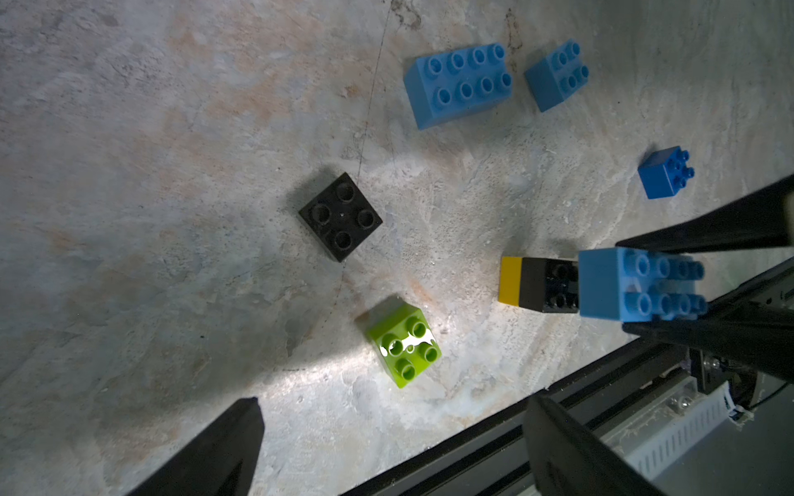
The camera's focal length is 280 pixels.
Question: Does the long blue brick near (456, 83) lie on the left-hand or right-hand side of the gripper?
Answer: To grasp the long blue brick near (456, 83), the jaws have to slide right.

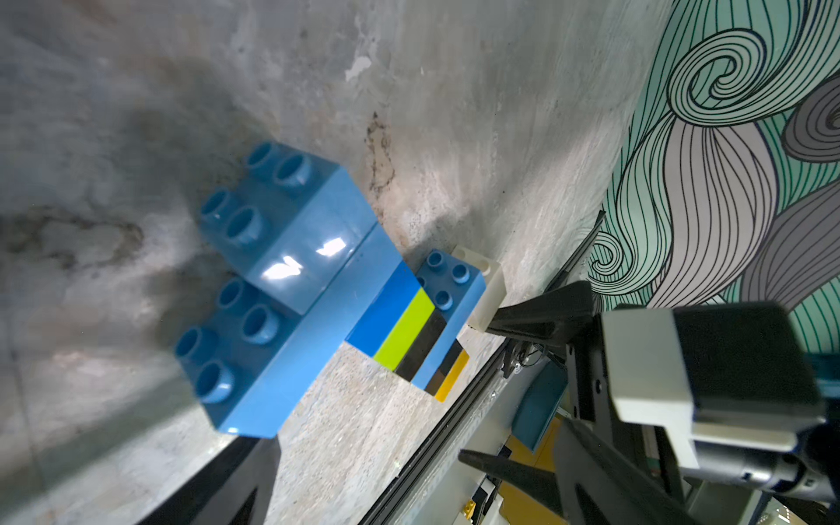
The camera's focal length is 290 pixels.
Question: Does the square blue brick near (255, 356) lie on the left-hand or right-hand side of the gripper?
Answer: To grasp the square blue brick near (255, 356), the jaws have to slide left.

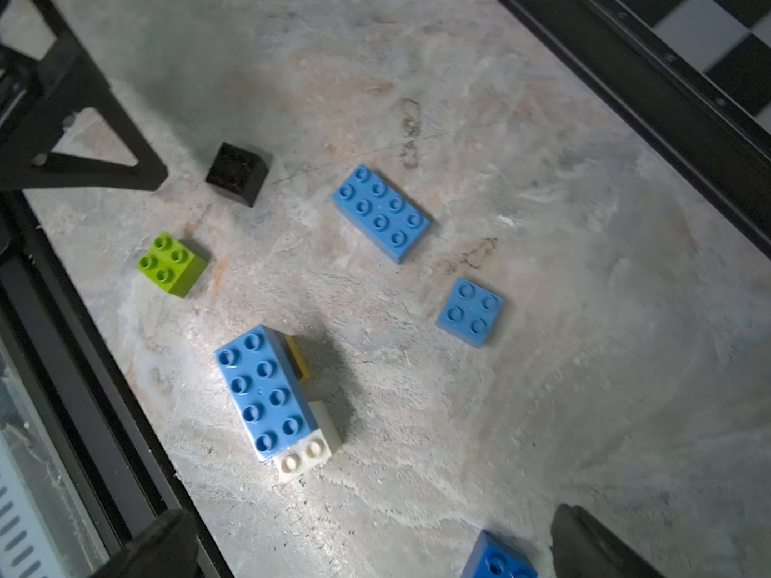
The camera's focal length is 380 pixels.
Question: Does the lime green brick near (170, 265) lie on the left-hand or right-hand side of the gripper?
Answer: To grasp the lime green brick near (170, 265), the jaws have to slide left.

